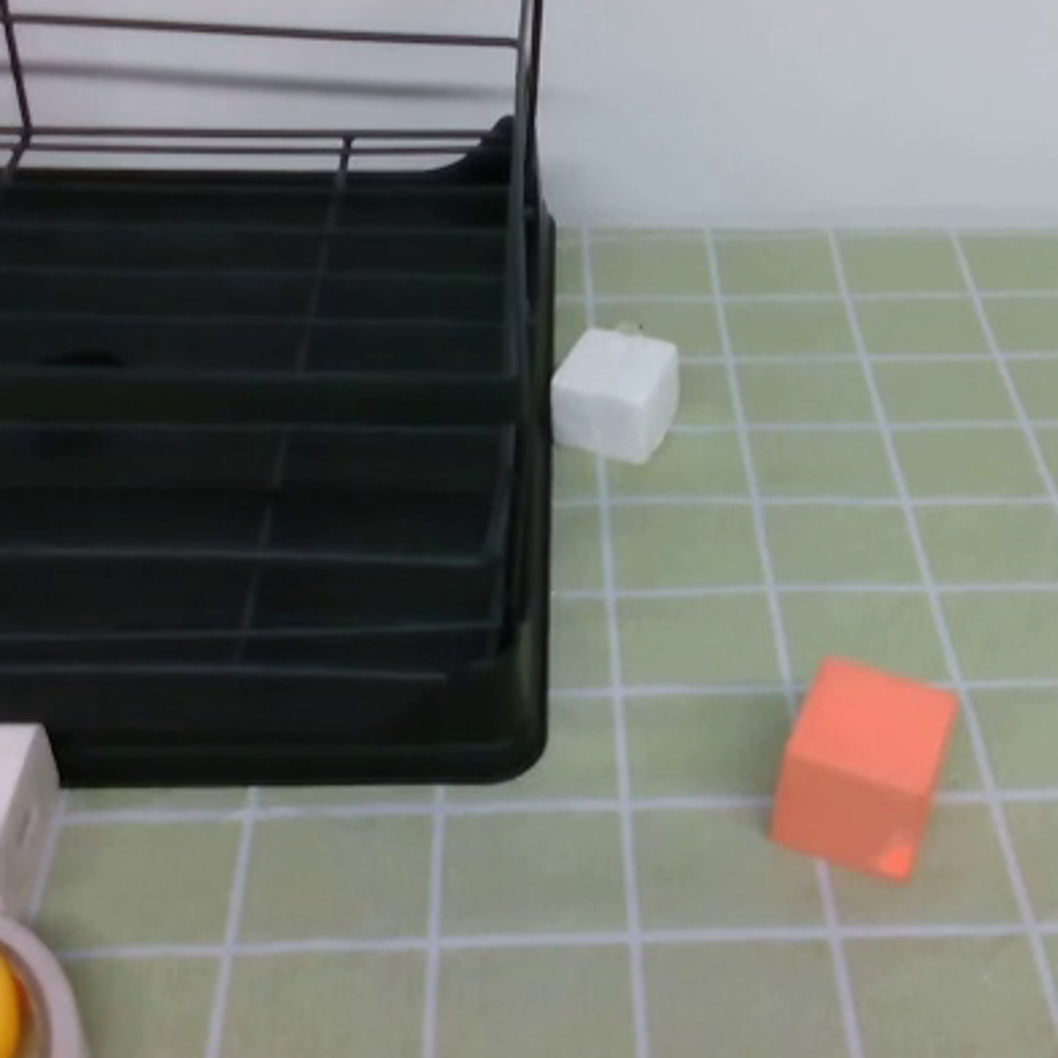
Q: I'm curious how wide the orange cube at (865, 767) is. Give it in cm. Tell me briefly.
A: Around 3.5 centimeters across.
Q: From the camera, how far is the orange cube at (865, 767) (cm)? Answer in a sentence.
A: It's roughly 38.4 centimeters from the lens.
